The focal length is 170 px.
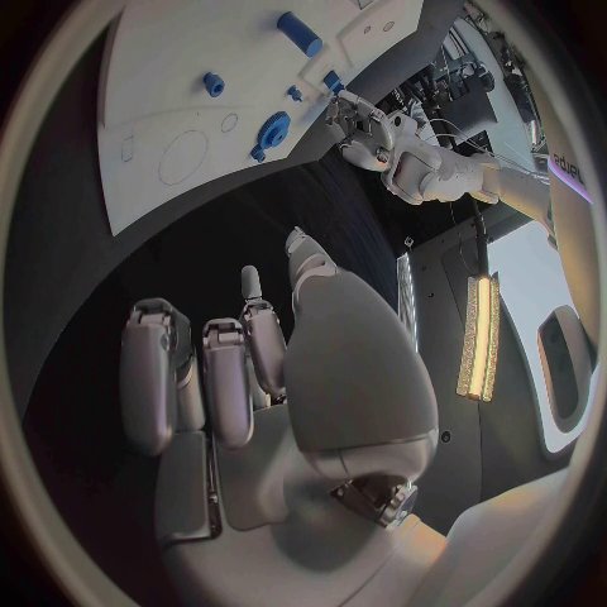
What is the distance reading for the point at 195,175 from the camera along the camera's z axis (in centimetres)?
17.9

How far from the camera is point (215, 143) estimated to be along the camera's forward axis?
0.531 ft

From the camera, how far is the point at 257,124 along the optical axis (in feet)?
0.616

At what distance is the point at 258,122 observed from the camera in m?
0.185

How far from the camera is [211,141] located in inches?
6.03

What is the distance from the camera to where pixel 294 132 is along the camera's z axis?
29.1 centimetres

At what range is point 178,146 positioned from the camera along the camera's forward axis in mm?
121

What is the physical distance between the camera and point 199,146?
144mm
